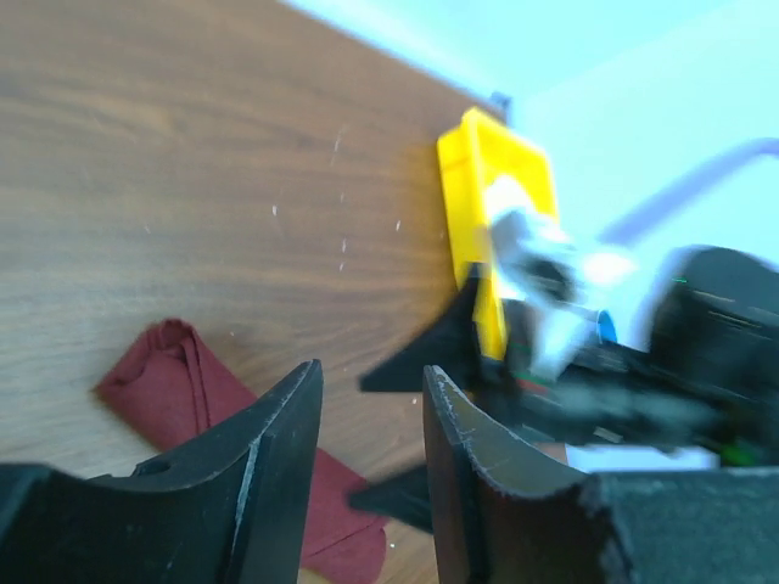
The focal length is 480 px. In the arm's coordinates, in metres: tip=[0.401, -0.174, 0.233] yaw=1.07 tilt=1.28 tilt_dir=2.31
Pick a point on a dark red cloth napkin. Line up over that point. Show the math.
Dark red cloth napkin: pixel (172, 389)
Going straight down, the gripper lands at: (129, 403)
Offset right in the picture ~ 0.022 m
Offset up in the picture ~ 0.008 m
Picture right, in the arm's axes = (cos(yaw), sin(yaw)) = (cos(1.07), sin(1.07)) = (0.480, 0.877)
Picture up, in the arm's axes = (-sin(yaw), cos(yaw)) = (-0.877, 0.480)
Move = offset right * picture right + offset up * picture up = 0.022 * (0.480, 0.877) + 0.008 * (-0.877, 0.480) = (0.004, 0.023) m
Target = tip + move = (0.401, -0.174) + (0.004, 0.023) = (0.405, -0.151) m
Length of the move = sqrt(0.004**2 + 0.023**2) = 0.023 m
Lined up already (within 0.02 m)? 0.023 >= 0.02, so no
